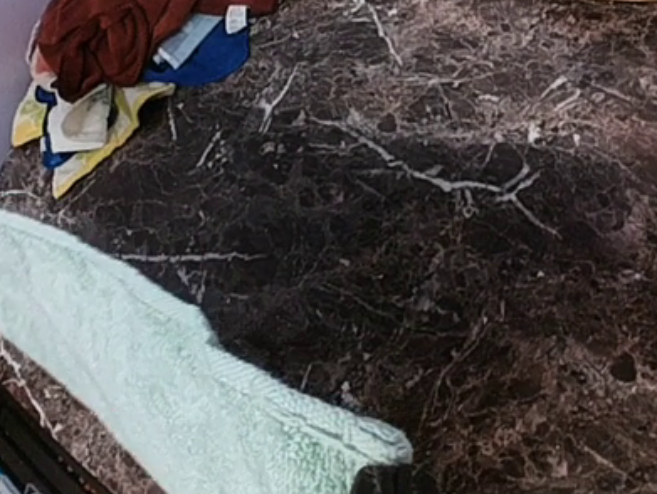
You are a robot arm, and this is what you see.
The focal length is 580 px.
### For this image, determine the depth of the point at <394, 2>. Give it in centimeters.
47.5 cm

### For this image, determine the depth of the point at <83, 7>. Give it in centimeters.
57.0 cm

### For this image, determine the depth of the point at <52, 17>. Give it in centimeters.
61.6 cm

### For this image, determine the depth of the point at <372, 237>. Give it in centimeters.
40.7 cm

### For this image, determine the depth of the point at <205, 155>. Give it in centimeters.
52.2 cm

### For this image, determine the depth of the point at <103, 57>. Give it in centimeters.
57.8 cm

